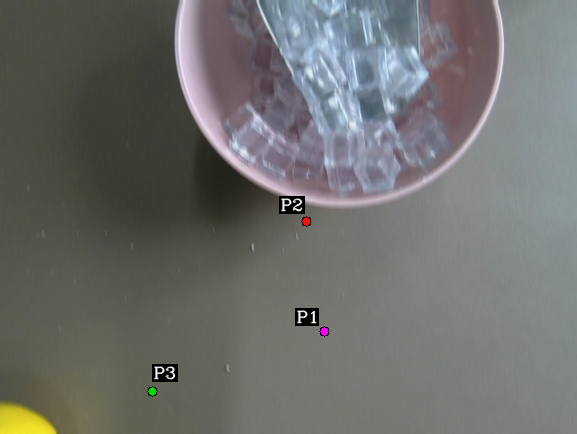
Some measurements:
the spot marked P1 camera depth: 343 mm
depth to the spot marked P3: 339 mm
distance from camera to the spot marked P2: 346 mm
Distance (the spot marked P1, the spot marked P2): 92 mm
